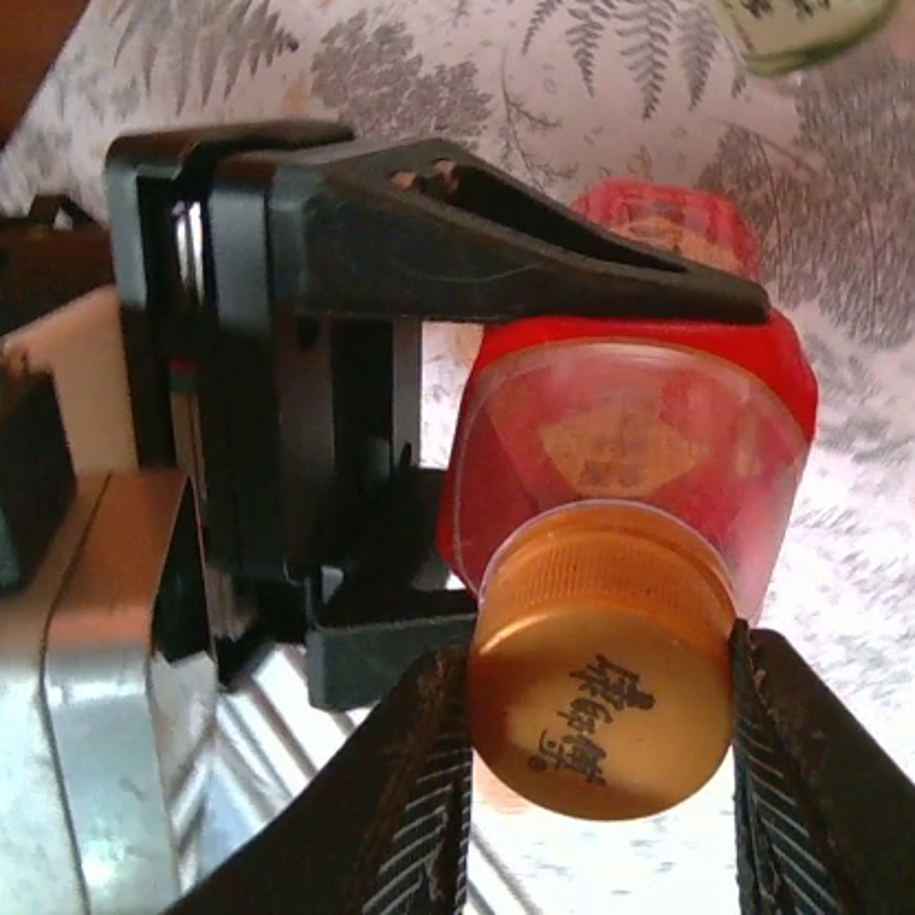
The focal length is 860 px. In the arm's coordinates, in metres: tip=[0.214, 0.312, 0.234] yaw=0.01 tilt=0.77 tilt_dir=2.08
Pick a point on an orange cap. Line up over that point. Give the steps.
Orange cap: at (601, 685)
Spot straight below the gripper: (595, 681)
Error right in the picture: about 0.006 m
Error up in the picture: about 0.001 m
Picture right, in the arm's axes = (cos(yaw), sin(yaw)) = (cos(0.01), sin(0.01)) = (1.000, 0.010)
Picture up, in the arm's axes = (-sin(yaw), cos(yaw)) = (-0.010, 1.000)
Move = error right * picture right + error up * picture up = 0.006 * (1.000, 0.010) + 0.001 * (-0.010, 1.000) = (0.006, 0.001) m
Goal = tip + move = (0.214, 0.312) + (0.006, 0.001) = (0.220, 0.313) m
Length of the move = sqrt(0.006^2 + 0.001^2) = 0.006 m
Already lined up (within 0.02 m)? 0.006 < 0.02, so yes
